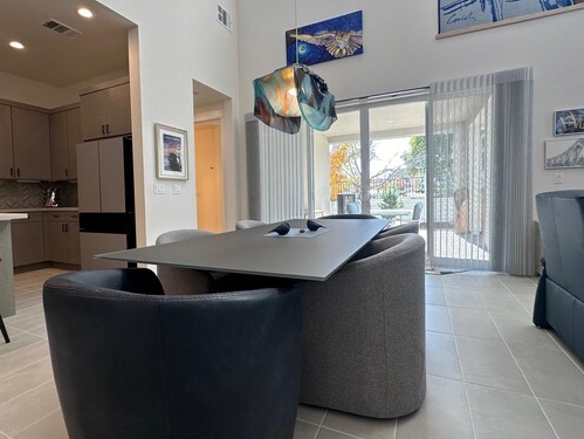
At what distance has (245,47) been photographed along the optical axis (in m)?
4.92

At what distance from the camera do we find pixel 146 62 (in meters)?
3.21

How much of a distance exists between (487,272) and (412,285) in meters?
3.07

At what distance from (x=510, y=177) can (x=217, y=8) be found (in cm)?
453

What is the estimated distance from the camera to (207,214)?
5817mm

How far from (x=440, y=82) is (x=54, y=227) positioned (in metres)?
5.71

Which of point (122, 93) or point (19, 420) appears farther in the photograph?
point (122, 93)

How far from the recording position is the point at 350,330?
1345 millimetres

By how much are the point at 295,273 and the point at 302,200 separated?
375cm

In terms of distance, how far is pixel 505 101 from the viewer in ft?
11.7

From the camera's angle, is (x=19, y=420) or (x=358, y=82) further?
(x=358, y=82)

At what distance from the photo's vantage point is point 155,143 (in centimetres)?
332

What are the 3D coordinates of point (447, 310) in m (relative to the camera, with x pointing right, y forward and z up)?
(1.28, 2.65, -0.75)

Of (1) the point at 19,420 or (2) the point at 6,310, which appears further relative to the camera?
(2) the point at 6,310

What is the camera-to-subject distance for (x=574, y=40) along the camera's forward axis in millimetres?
3383

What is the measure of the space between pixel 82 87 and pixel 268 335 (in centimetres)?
576

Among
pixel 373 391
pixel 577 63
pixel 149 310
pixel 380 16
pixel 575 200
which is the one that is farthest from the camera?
pixel 380 16

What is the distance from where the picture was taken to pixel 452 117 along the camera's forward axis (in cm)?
380

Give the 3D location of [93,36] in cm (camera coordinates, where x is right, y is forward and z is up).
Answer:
(-222, 332, 204)

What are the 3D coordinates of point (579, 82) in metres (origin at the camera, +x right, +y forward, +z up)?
(3.08, 3.39, 1.48)

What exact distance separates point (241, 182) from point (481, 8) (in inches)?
153

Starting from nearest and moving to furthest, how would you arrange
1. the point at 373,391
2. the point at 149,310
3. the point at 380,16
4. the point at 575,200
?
the point at 149,310
the point at 373,391
the point at 575,200
the point at 380,16

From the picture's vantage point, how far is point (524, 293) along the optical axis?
304 cm
